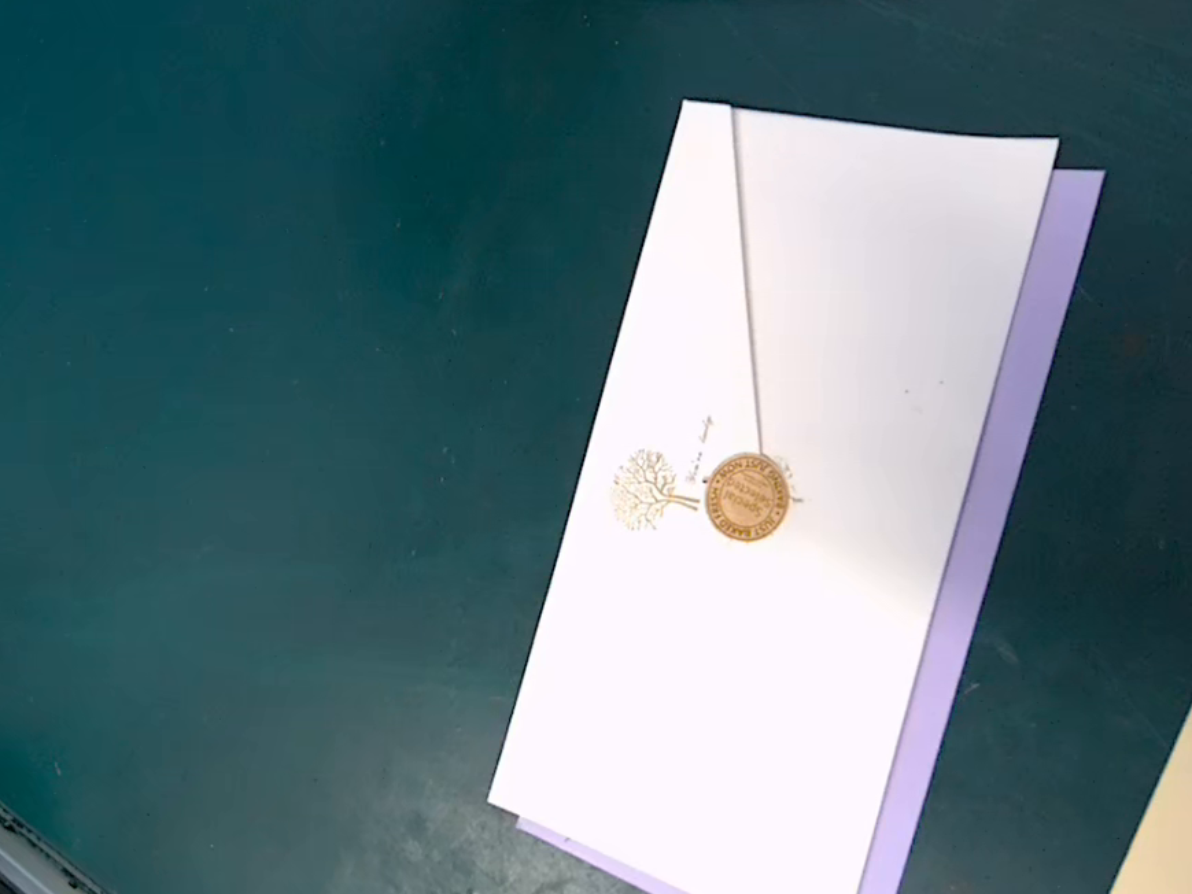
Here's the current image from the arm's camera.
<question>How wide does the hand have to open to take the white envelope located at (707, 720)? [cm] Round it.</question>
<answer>approximately 11 cm</answer>
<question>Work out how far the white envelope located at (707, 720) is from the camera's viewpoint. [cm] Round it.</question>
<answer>approximately 28 cm</answer>
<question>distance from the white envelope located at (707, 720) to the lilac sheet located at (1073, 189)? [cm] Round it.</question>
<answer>approximately 17 cm</answer>
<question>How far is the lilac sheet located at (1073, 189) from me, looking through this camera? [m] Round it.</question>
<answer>approximately 0.26 m</answer>
